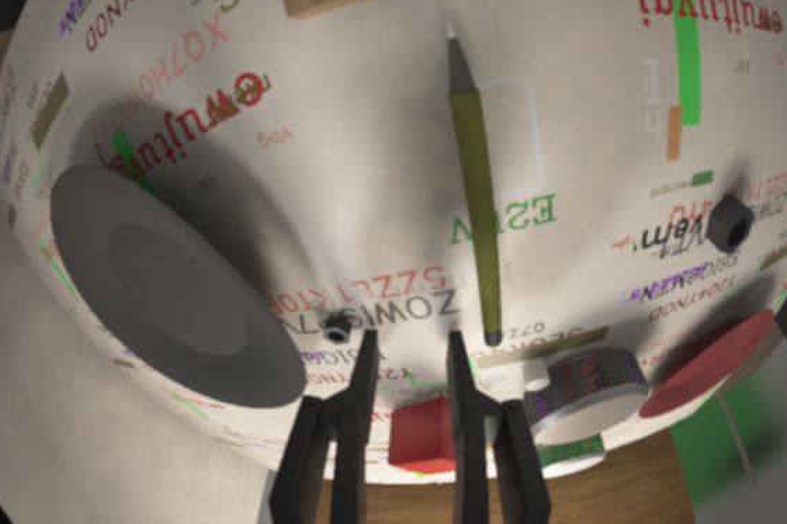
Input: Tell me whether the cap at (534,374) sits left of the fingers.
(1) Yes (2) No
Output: (2)
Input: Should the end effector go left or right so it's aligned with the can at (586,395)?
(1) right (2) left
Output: (1)
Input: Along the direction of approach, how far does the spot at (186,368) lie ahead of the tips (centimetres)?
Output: 0.5 cm
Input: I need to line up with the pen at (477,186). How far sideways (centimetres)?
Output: right by 1.9 cm
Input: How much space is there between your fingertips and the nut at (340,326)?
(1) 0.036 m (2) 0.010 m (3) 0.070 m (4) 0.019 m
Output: (1)
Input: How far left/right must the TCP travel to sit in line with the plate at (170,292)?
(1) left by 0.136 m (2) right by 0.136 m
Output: (1)
